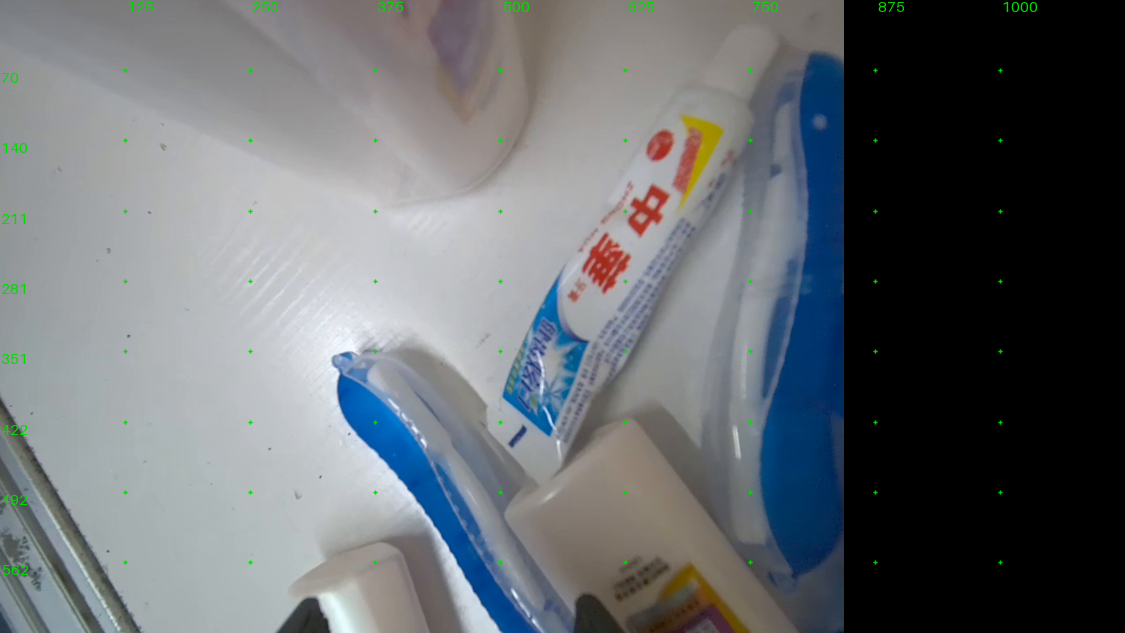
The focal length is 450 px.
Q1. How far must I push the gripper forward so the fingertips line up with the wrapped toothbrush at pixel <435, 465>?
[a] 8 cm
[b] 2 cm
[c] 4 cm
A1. c

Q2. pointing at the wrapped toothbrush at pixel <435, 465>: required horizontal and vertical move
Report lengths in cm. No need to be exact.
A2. 0 cm to the left; 1 cm up

